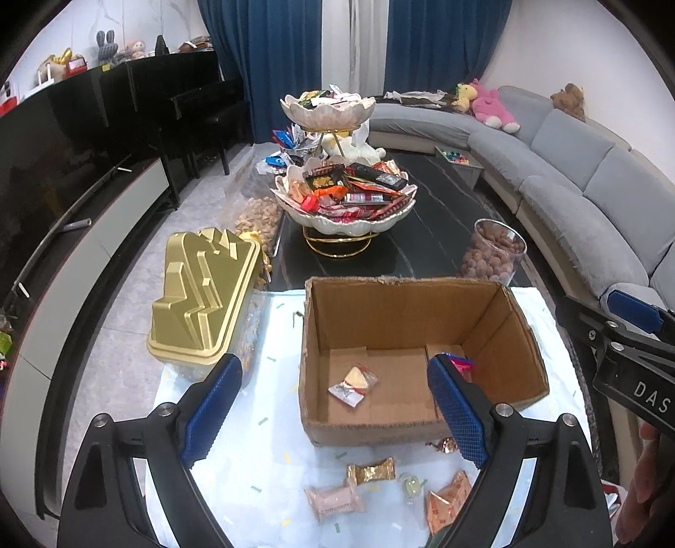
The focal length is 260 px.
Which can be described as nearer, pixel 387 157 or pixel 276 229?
pixel 276 229

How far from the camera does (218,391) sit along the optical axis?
0.278 ft

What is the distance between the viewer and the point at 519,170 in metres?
0.99

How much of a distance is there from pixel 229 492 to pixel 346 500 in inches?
5.82

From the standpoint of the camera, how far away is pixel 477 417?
0.07m

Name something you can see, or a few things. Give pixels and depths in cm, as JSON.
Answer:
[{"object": "gold lid-topped container", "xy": [202, 291], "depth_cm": 27.1}, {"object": "open cardboard box", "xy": [405, 312], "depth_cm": 29.9}, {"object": "two-tier snack stand", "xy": [344, 190], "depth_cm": 44.6}]

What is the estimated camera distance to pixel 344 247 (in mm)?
523

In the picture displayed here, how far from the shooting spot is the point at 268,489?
9.42 inches

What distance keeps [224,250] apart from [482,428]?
331 mm

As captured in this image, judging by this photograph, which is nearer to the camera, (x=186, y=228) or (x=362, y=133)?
(x=362, y=133)

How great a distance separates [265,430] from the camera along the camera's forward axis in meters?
0.29

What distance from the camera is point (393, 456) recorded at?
270 mm

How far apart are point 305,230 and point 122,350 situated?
0.94 meters

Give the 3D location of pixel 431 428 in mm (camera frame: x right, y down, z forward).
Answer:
(83, 122, 187)

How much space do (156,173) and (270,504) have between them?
63.43 inches

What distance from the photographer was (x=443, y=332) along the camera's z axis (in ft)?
1.10

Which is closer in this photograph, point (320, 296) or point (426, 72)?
point (320, 296)

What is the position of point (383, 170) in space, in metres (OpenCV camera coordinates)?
(0.105, -0.250, 0.516)
